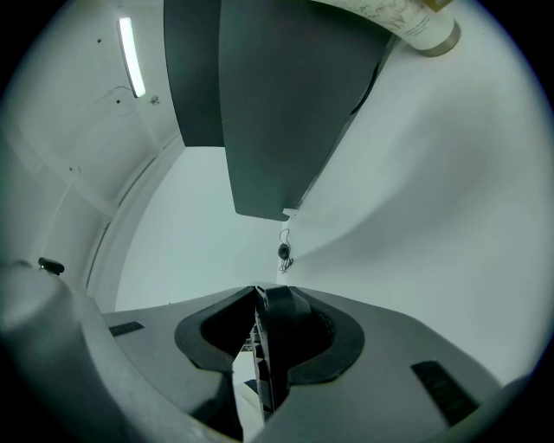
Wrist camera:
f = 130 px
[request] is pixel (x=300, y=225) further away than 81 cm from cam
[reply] no
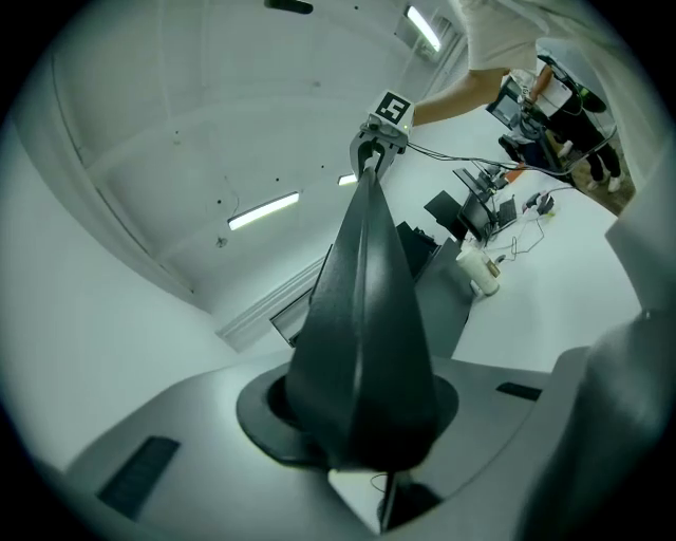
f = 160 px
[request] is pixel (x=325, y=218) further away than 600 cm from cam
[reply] no
